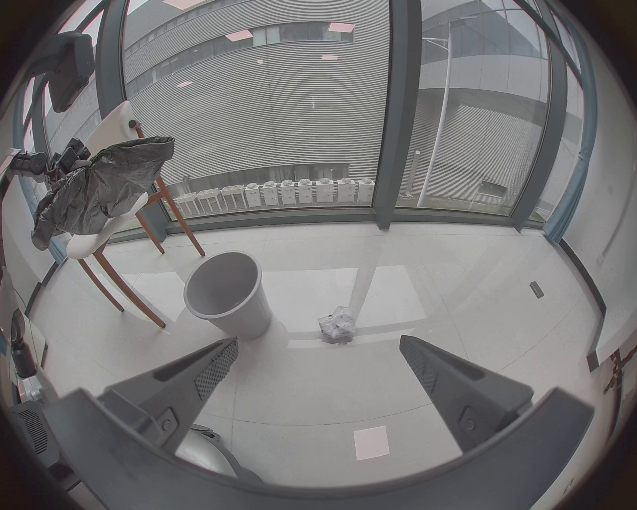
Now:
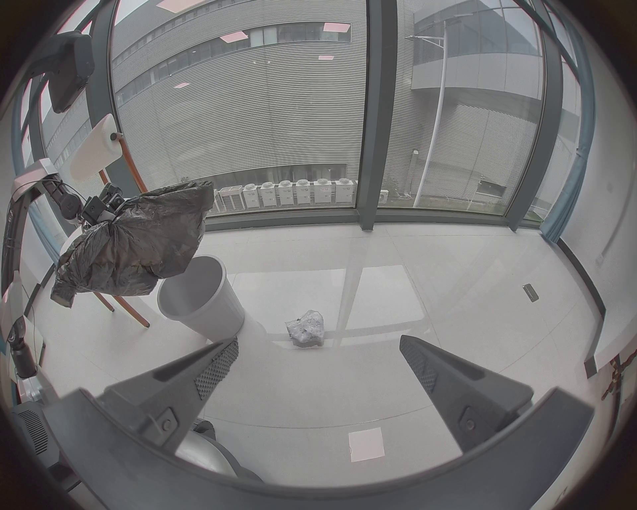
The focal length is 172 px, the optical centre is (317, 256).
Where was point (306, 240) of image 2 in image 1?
[325, 238]
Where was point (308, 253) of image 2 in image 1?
[328, 251]
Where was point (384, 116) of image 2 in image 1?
[406, 119]
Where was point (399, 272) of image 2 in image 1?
[417, 269]
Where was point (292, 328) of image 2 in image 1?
[324, 324]
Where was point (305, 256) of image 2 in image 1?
[326, 254]
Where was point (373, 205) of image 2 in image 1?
[391, 204]
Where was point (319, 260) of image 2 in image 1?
[340, 257]
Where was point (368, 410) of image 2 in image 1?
[400, 401]
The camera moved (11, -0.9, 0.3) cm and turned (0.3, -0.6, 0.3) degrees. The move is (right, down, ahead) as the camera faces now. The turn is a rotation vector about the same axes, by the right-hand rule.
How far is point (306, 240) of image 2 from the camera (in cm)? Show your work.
In image 1: (325, 238)
Lens distortion: small
Without the rotation = (325, 238) rotated by (-0.3, 0.6, -0.3) degrees = (327, 239)
Shift in x = 327 - 306 = 21 px
Pixels from centre = 327 - 317 = 10 px
Depth = (focal length * move right - pixels from centre * move ahead) / shift = (172 * 11 - 10 * 0.3) / 21 = (1892 - 3) / 21 = 1889 / 21 = 90.0 cm
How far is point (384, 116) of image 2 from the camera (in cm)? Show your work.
In image 1: (406, 119)
Lens distortion: too large to triangulate
Estimated depth: about 55.7 cm
